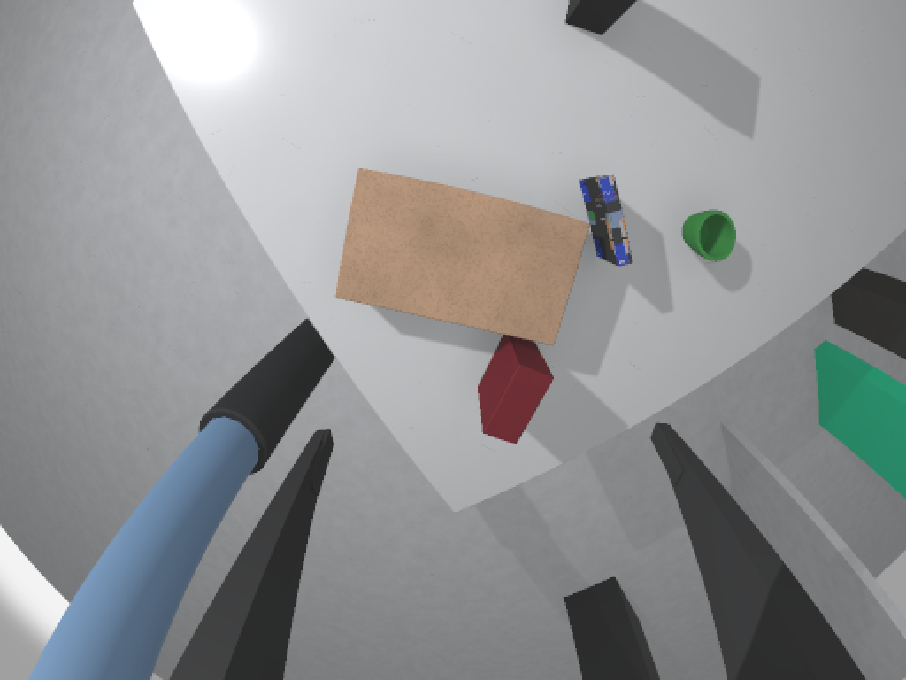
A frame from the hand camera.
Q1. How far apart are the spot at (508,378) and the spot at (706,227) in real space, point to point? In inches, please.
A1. 9.8 inches.

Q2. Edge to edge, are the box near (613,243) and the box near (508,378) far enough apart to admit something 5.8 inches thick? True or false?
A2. False.

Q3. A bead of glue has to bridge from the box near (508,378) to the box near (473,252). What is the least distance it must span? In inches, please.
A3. 0.3 inches.

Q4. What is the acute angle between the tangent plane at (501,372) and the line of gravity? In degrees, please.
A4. 0 deg.

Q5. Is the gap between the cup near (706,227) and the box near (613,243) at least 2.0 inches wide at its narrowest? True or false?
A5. True.

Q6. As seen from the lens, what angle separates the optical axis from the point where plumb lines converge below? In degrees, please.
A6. 20 deg.

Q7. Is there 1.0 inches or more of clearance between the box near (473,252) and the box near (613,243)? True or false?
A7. False.

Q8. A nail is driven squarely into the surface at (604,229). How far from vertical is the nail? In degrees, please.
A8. 89 deg.

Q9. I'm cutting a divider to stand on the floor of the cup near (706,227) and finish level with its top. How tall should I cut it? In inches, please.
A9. 1.3 inches.

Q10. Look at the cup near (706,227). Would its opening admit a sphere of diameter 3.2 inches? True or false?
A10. False.

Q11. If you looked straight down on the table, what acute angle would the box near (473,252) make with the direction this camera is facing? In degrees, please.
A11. 77 deg.

